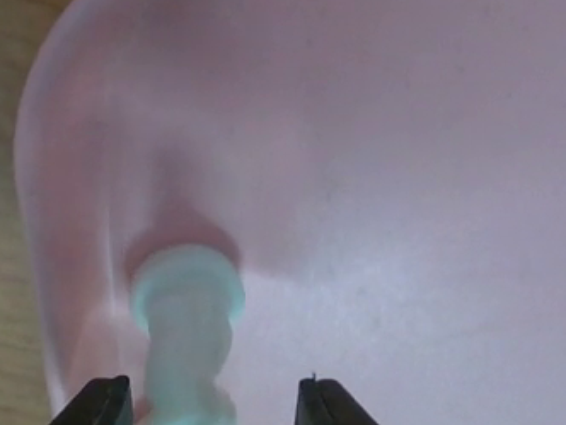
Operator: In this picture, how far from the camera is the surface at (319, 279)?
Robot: approx. 111 mm
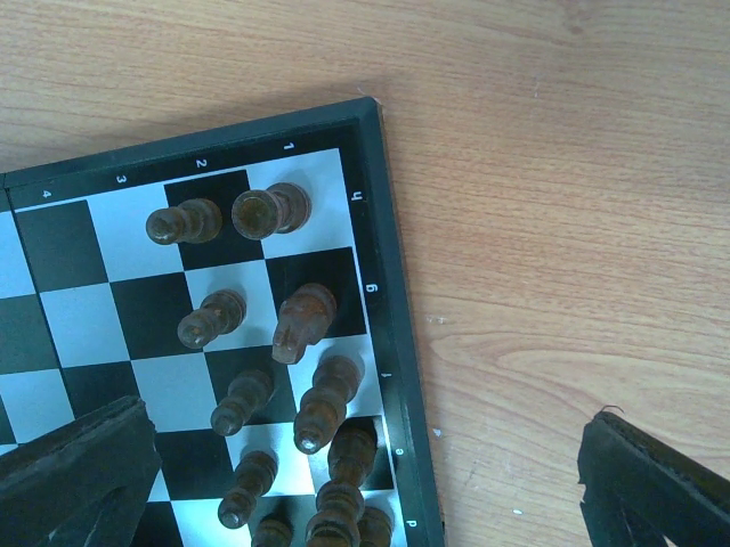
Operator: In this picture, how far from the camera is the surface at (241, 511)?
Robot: approx. 150 mm
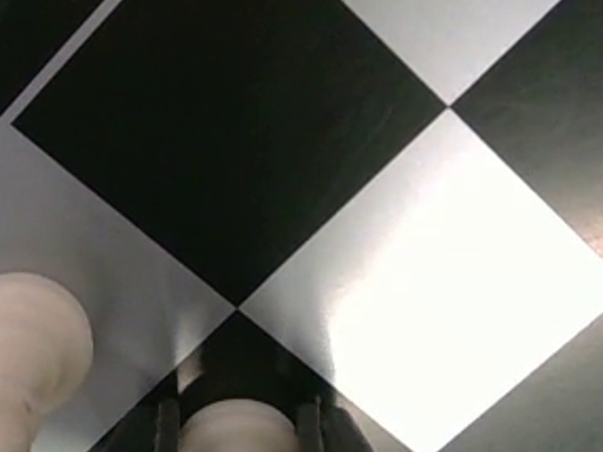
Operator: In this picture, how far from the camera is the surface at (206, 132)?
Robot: approx. 84 mm
